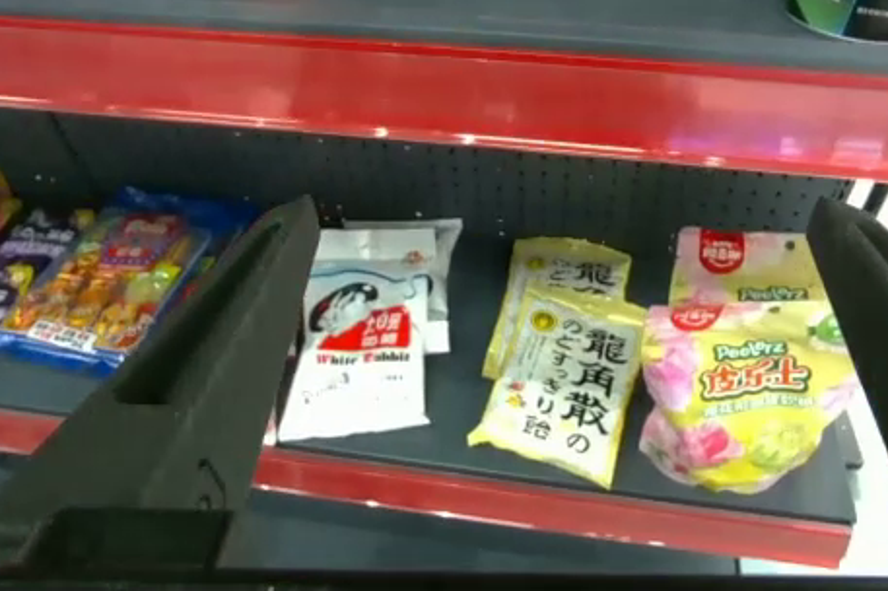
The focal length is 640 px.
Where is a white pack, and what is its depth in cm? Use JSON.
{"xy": [354, 393], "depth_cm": 60.0}
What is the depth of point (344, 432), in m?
0.59
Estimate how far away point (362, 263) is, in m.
0.67
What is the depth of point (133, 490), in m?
0.07
